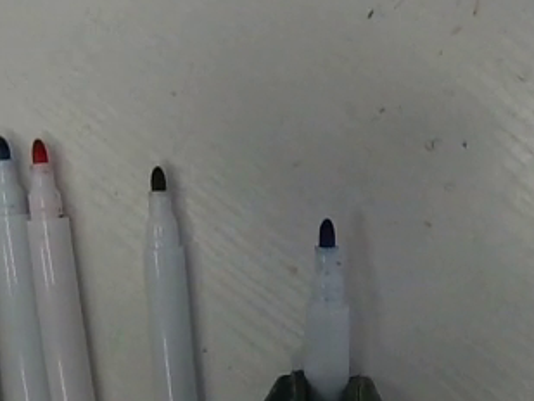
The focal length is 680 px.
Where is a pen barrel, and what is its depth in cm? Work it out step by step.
Position in the image: (50, 234)
Endpoints: (45, 362), (89, 356)
Apparent size = √((89 − 45)² + (362 − 356)²) = 44 px
Real size ≈ 1.0 cm
Depth = focal length × real size ÷ apparent size = 680 × 1.0 ÷ 44 = 15.5 cm
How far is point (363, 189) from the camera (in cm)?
14.4
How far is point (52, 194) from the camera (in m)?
0.153
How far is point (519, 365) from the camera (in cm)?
14.6
